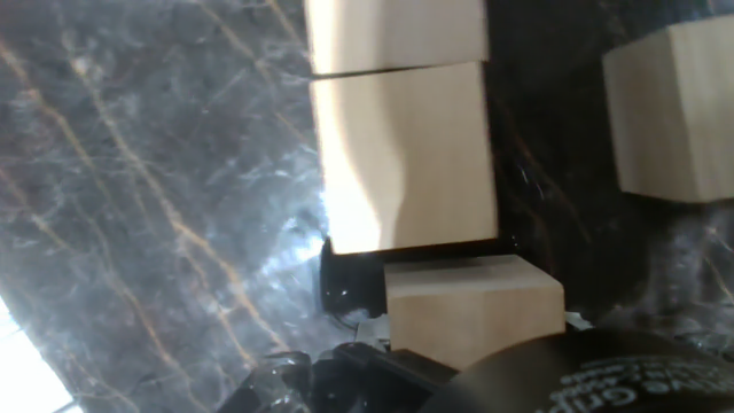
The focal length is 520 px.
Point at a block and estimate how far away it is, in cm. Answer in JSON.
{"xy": [401, 119], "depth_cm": 17.6}
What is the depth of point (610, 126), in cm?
23.3
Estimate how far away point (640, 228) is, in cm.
23.8
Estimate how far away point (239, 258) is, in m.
0.24
